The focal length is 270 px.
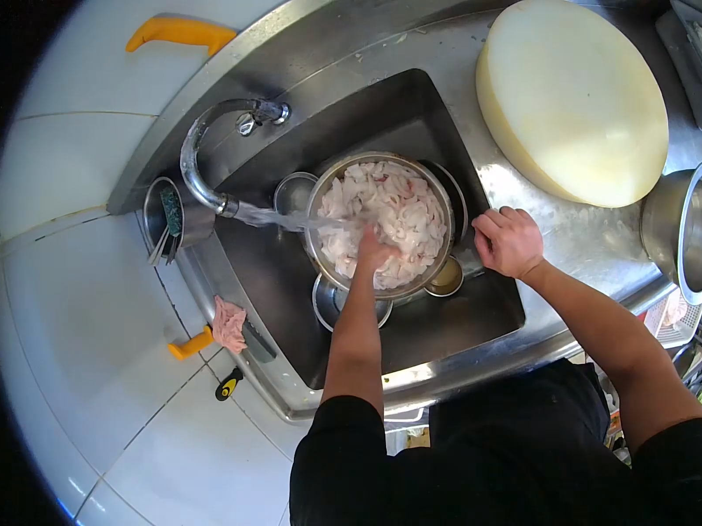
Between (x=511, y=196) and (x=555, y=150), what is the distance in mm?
117

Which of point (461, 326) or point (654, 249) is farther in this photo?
point (461, 326)

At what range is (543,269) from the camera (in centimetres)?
32.8

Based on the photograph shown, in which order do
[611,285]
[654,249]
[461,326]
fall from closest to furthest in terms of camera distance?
[654,249] < [611,285] < [461,326]

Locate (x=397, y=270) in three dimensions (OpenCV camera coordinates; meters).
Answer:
(0.118, 0.018, 0.681)

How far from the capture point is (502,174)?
1.188 feet

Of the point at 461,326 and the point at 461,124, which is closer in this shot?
the point at 461,124

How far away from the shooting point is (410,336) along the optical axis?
2.058 ft

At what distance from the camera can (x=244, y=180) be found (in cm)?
69.1

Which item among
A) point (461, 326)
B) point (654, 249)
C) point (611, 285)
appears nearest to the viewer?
point (654, 249)

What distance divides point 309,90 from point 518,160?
14.15 inches

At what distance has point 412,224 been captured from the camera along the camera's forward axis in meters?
0.638

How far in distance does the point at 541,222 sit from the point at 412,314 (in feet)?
1.519

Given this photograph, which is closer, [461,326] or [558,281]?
[558,281]

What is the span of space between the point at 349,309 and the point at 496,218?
1.017 ft

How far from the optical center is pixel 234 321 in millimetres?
557

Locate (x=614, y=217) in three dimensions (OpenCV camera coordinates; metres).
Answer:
(0.473, -0.089, 0.309)

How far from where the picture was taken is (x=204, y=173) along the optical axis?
48.5cm

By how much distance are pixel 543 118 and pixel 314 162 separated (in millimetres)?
605

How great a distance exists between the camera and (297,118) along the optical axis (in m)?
0.422

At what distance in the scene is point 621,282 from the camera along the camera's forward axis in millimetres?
335

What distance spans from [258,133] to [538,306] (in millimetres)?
613

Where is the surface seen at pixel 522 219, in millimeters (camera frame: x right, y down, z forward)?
(255, -69, 343)
